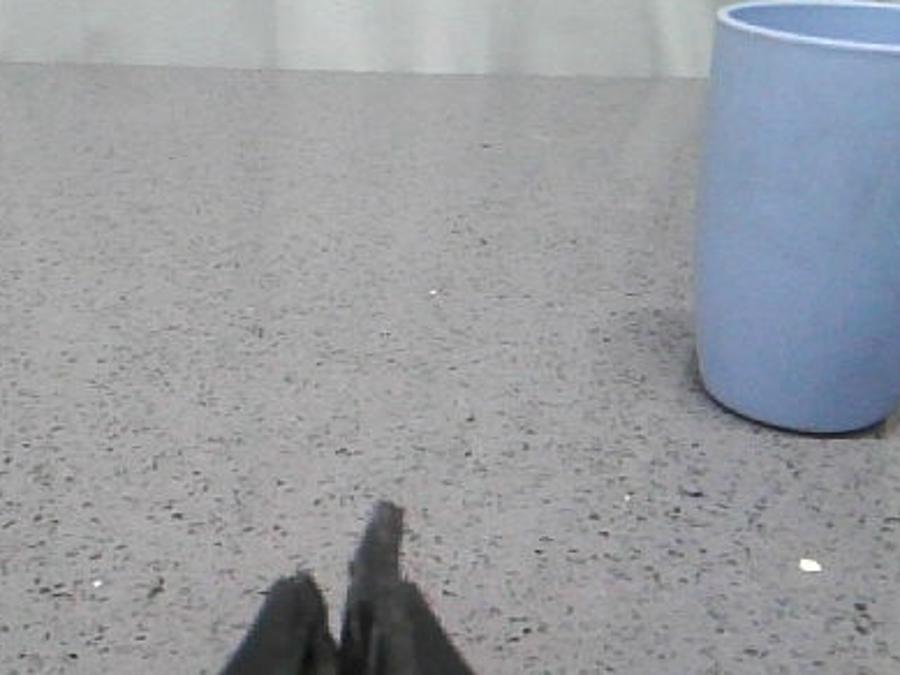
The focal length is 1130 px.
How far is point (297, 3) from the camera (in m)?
0.742
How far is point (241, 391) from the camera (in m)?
0.331
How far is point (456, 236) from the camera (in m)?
0.461
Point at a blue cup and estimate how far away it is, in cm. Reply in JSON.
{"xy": [866, 119], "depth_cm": 26.3}
